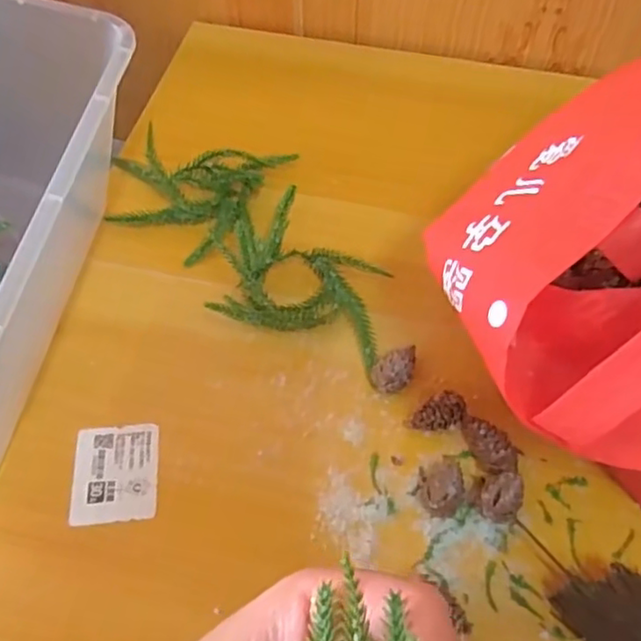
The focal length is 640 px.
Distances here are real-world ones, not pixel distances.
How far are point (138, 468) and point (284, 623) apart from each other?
220 millimetres

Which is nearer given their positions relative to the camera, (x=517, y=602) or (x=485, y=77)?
(x=517, y=602)

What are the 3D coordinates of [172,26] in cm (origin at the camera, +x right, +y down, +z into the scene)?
(-14.7, -29.3, 64.1)

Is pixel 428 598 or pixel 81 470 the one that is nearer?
pixel 428 598

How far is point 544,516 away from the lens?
368mm

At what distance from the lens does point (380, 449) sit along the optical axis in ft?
1.278

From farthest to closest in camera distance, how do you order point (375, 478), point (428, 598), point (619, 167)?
point (375, 478)
point (619, 167)
point (428, 598)

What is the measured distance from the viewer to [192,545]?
14.20 inches

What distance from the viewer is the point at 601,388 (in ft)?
0.870

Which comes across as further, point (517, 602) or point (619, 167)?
point (517, 602)

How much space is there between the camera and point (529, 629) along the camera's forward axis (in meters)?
0.337

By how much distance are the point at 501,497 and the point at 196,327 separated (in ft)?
0.722

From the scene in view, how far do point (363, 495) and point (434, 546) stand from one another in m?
0.047

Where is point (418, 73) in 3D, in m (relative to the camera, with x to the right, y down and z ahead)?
(0.087, -0.220, 0.574)

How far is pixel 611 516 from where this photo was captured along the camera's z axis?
1.206 feet

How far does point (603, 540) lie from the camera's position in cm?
36.2

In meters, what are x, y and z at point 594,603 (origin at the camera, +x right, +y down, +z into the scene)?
(0.139, 0.144, 0.328)

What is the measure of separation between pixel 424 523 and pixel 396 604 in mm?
205

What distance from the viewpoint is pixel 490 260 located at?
30.0 centimetres

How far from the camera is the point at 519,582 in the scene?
350 mm

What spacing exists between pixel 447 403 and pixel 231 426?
132 mm

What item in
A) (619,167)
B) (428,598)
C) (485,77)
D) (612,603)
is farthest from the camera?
(485,77)

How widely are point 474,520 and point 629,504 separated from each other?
0.091 m
